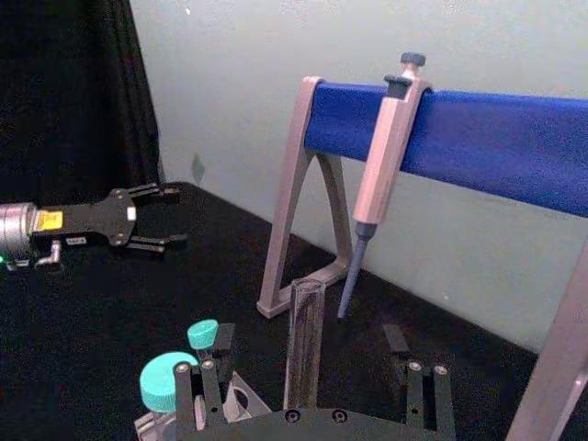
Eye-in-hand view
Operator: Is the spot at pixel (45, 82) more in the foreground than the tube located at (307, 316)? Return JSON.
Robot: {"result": false}
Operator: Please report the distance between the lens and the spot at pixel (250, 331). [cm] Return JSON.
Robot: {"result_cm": 42.2}
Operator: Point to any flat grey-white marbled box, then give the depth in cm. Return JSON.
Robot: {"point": null, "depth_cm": null}
